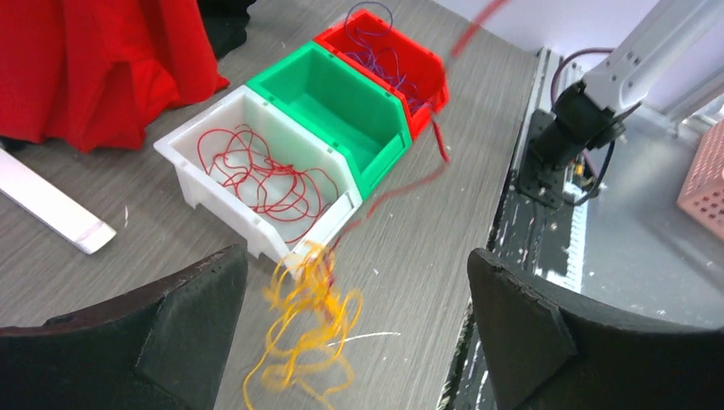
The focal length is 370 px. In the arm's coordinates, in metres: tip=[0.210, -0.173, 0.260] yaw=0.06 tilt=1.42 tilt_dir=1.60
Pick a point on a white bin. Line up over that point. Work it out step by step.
White bin: at (297, 149)
Spot straight below the gripper: (301, 356)
Offset right in the picture ≈ -0.028 m
Offset up in the picture ≈ 0.206 m
Picture right, in the arm's axes = (cos(yaw), sin(yaw)) = (cos(0.06), sin(0.06)) = (0.998, 0.060)
Picture up, in the arm's axes = (-sin(yaw), cos(yaw)) = (-0.060, 0.998)
Move = offset right × picture right + offset up × picture up = -0.028 × (0.998, 0.060) + 0.206 × (-0.060, 0.998) = (-0.040, 0.204) m
Goal = tip + move = (0.210, -0.173) + (-0.040, 0.204) = (0.170, 0.031) m
Length of the move = √((-0.040)² + 0.204²) = 0.208 m
Lined up already (within 0.02 m)? 0.208 ≥ 0.02, so no
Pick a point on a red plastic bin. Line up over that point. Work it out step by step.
Red plastic bin: at (421, 66)
Spot straight below the gripper: (301, 356)
Offset right in the picture ≈ 0.131 m
Offset up in the picture ≈ 0.387 m
Picture right, in the arm's axes = (cos(yaw), sin(yaw)) = (cos(0.06), sin(0.06)) = (0.998, 0.060)
Picture up, in the arm's axes = (-sin(yaw), cos(yaw)) = (-0.060, 0.998)
Move = offset right × picture right + offset up × picture up = 0.131 × (0.998, 0.060) + 0.387 × (-0.060, 0.998) = (0.108, 0.394) m
Goal = tip + move = (0.210, -0.173) + (0.108, 0.394) = (0.318, 0.221) m
Length of the move = √(0.108² + 0.394²) = 0.409 m
Lined up already (within 0.02 m)? 0.409 ≥ 0.02, so no
